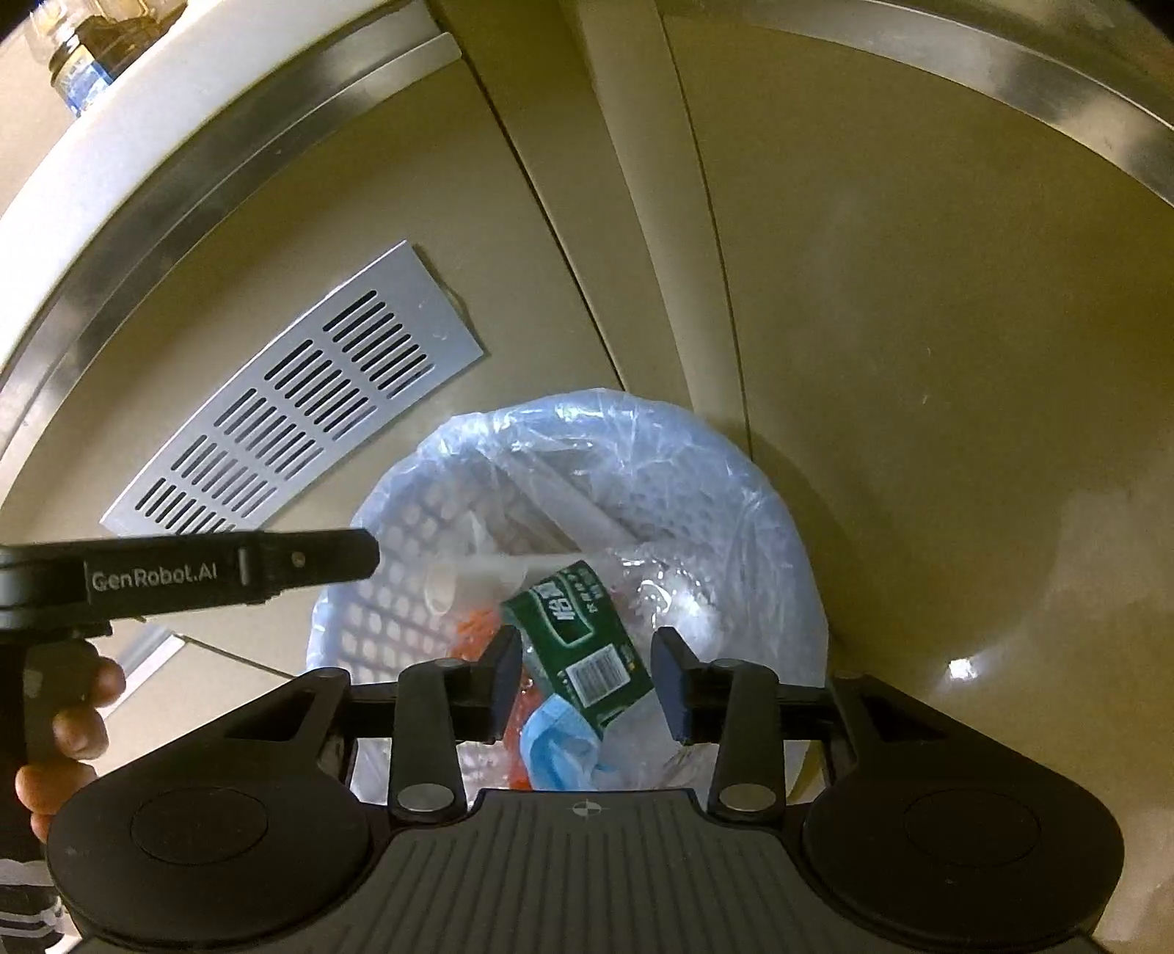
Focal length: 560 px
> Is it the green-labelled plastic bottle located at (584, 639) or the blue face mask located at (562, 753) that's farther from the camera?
the green-labelled plastic bottle
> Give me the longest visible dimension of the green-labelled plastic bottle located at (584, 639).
8.0 centimetres
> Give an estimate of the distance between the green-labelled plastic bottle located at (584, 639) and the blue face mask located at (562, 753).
6.3 centimetres
